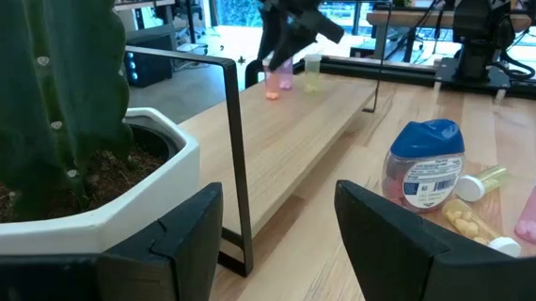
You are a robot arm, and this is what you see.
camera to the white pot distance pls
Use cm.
11.7

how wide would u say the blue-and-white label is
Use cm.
5.1

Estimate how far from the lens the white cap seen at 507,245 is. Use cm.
24.3

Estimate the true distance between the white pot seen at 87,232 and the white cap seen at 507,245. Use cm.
30.2

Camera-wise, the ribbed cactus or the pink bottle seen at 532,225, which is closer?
ribbed cactus

